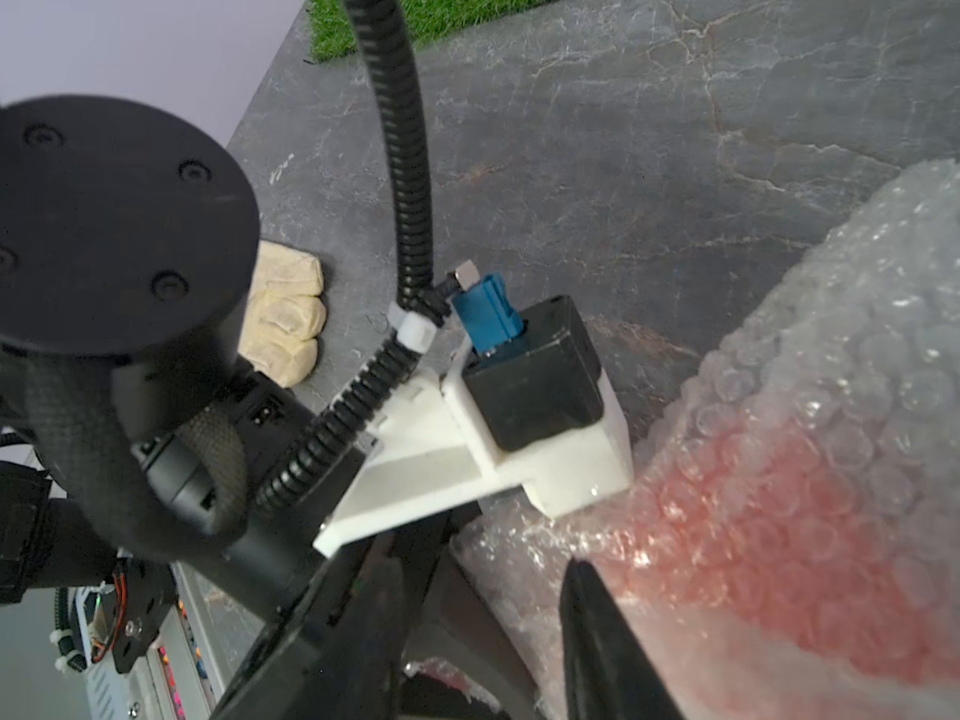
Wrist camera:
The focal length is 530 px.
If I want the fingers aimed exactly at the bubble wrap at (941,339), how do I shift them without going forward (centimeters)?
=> Right: 10.1 cm, up: 2.8 cm.
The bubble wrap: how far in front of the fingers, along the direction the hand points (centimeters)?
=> Approx. 3.8 cm.
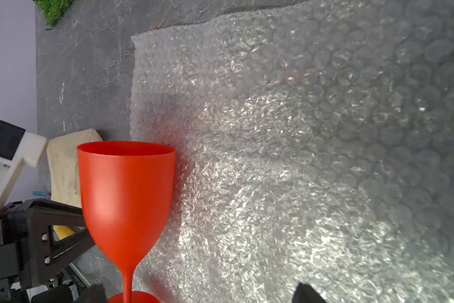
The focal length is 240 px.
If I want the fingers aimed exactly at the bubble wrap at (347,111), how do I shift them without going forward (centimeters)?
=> Right: 8.6 cm, up: 5.0 cm.
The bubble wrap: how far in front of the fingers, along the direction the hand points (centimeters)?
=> Approx. 7.6 cm.
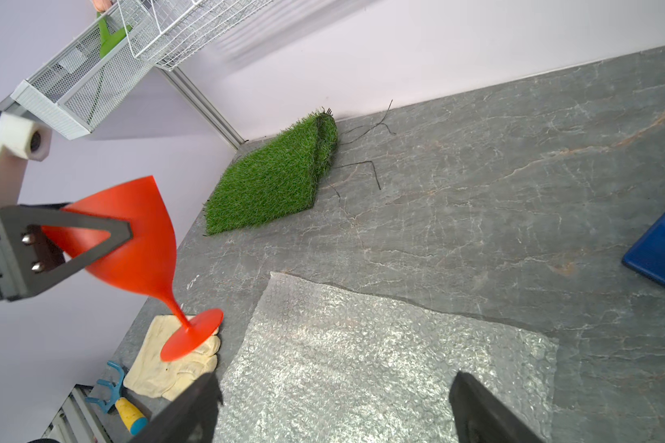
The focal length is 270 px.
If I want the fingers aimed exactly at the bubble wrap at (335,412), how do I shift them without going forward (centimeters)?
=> Right: 0.2 cm, down: 22.0 cm.
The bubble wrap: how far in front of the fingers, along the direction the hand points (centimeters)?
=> Approx. 13.3 cm.
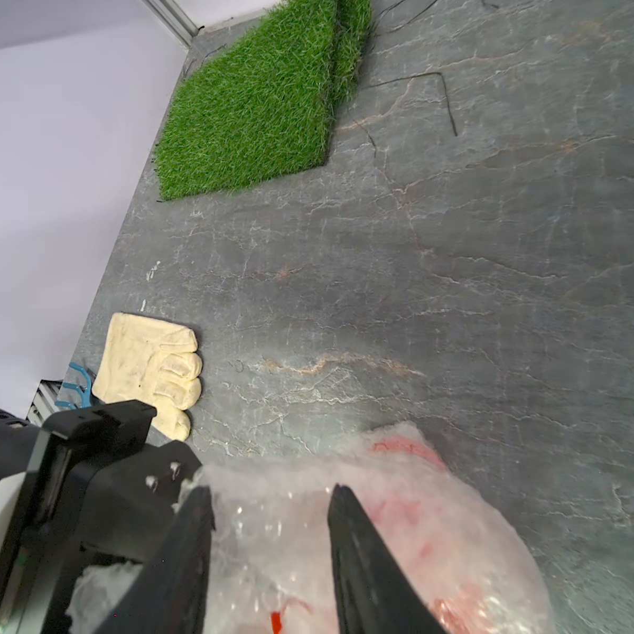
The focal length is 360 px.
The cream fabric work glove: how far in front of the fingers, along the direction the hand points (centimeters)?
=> Approx. 34.8 cm.
